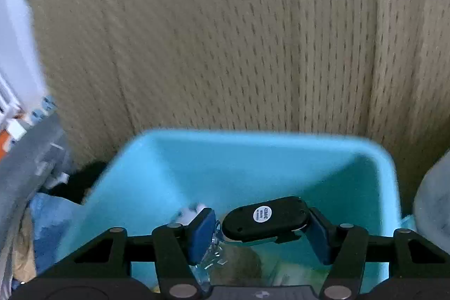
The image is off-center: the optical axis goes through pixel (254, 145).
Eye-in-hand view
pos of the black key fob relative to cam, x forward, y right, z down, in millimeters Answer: 126, 12, 30
